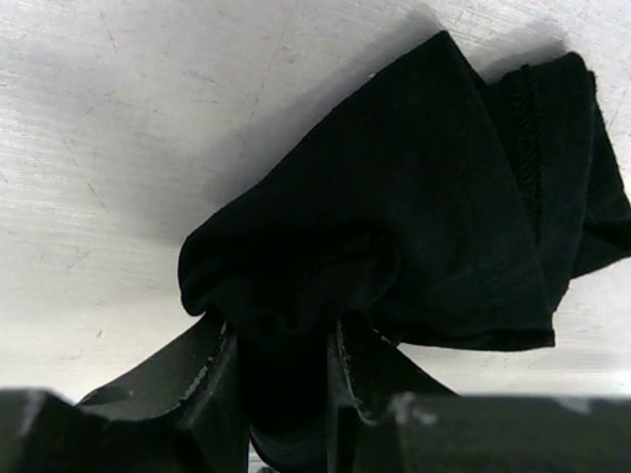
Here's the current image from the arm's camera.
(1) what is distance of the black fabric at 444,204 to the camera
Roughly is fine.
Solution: around 13cm
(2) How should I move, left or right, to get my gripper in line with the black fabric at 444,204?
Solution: right
